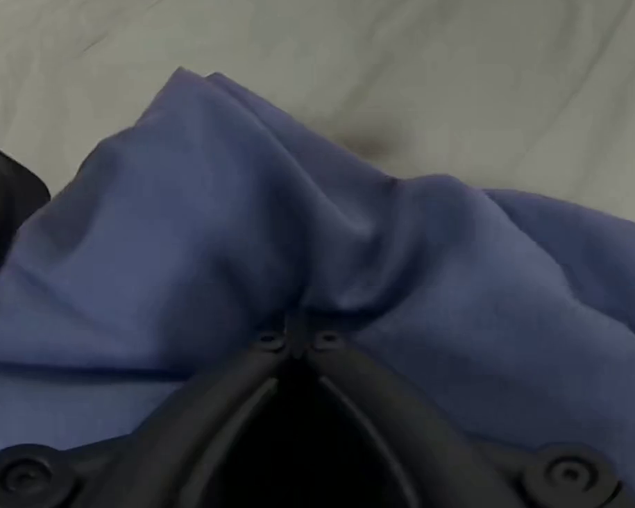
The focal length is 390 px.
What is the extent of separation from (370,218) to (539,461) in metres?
0.09

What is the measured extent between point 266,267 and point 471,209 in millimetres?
67

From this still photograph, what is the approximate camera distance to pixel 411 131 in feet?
0.49

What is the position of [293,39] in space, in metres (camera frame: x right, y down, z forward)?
(-0.012, -0.108, 0.178)

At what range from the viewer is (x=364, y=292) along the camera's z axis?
12.4 cm

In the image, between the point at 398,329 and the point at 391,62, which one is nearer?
the point at 398,329

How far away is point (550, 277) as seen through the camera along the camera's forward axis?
116 millimetres

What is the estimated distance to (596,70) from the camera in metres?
0.15

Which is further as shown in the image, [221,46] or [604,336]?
[221,46]

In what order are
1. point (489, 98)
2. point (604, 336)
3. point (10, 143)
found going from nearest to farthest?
point (604, 336) < point (489, 98) < point (10, 143)

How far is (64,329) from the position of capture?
4.41 inches

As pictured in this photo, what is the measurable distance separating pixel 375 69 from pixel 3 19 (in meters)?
0.37

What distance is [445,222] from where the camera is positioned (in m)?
0.12

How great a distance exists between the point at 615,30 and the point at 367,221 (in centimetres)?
19.3

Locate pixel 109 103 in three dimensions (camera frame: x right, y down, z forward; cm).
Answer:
(-11.1, -7.5, 17.7)

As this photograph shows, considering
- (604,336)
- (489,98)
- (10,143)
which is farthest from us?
(10,143)

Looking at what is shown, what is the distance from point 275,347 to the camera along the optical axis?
0.09 meters

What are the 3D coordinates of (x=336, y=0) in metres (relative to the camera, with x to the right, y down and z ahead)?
(0.012, -0.139, 0.187)

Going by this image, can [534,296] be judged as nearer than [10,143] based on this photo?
Yes

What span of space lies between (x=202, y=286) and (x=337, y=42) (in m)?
0.13

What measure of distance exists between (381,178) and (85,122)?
0.507ft

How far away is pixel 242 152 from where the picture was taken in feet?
0.40

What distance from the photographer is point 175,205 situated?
0.12 meters
